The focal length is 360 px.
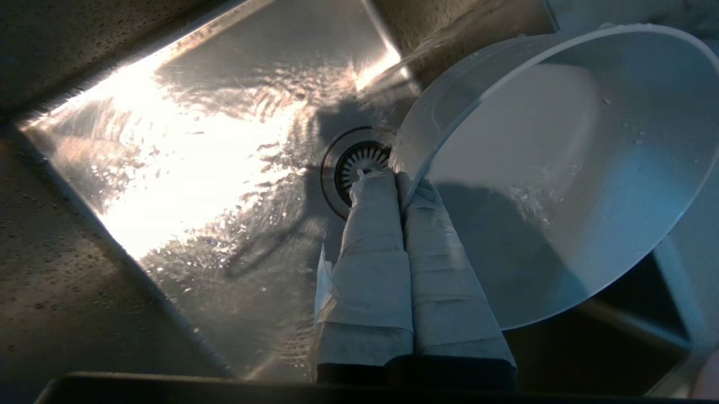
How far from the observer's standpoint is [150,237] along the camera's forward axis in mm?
390

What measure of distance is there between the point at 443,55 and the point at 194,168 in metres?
0.30

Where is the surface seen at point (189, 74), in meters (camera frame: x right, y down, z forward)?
(-0.180, -0.135, 0.379)

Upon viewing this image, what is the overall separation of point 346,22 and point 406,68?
0.285 ft

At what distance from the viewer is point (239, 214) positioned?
1.337 ft

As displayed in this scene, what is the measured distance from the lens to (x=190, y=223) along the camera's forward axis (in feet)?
1.29

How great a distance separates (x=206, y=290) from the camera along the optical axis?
1.338 ft

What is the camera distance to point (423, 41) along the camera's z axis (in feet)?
1.31

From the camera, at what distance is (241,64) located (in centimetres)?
39.2

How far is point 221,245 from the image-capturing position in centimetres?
40.6

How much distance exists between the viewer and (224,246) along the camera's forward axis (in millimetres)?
407

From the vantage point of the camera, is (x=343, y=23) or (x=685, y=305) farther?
(x=343, y=23)

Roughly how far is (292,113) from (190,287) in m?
0.23

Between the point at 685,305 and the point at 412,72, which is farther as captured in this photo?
the point at 412,72

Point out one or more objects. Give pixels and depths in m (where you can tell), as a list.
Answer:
- drain strainer (359, 162): 0.438 m
- wet bowl (561, 168)

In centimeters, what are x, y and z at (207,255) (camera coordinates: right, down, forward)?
(-17.0, 5.9, 40.3)

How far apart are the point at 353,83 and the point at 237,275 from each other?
26.0cm
